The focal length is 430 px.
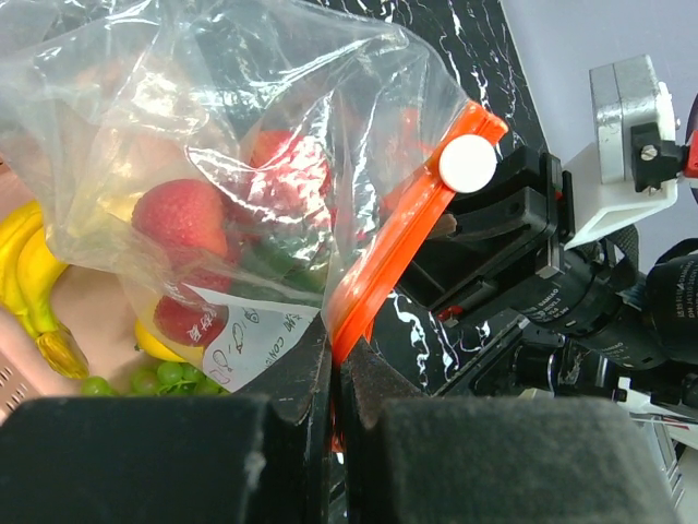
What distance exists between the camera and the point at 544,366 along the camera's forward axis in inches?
21.60

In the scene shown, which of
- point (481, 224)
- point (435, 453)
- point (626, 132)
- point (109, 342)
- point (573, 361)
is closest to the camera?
point (435, 453)

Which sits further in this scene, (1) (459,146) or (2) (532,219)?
(2) (532,219)

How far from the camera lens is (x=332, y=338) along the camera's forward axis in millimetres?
112

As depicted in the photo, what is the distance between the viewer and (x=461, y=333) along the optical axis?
1.805 feet

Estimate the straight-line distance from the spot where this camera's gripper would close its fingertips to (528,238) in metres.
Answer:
0.11

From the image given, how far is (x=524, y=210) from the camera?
0.640 feet

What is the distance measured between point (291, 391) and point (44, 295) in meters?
0.26

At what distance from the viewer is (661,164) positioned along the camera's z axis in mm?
169

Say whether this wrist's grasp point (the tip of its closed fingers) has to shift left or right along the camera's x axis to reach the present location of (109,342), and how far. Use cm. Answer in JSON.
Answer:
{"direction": "left", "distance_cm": 18.0}

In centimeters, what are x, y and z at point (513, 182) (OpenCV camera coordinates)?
(9.0, -4.3, 22.2)

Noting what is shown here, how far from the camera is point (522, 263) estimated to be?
0.717ft

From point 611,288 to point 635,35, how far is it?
523mm

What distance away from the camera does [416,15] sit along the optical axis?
1.740ft

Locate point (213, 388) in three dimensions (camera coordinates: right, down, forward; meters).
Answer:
(-0.100, 0.096, 0.332)

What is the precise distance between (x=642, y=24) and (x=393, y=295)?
49.0 centimetres

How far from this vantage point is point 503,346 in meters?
0.59

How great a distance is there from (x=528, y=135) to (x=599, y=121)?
511 mm

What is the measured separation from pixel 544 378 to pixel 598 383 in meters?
0.08

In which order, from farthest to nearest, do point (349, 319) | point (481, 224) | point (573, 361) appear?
point (573, 361)
point (481, 224)
point (349, 319)

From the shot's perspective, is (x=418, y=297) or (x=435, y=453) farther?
(x=418, y=297)

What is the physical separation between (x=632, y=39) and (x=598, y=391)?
1.533ft

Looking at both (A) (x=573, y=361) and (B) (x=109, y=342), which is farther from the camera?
(A) (x=573, y=361)

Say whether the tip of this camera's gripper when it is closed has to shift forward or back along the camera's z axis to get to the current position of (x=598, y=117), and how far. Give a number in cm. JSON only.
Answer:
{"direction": "forward", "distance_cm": 3.3}

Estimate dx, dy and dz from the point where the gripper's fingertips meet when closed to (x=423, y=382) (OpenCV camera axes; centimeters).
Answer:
(10.1, 12.2, 36.4)

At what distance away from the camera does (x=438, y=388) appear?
1.721 ft

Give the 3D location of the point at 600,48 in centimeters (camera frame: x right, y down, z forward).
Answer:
(36.9, -30.7, 60.0)
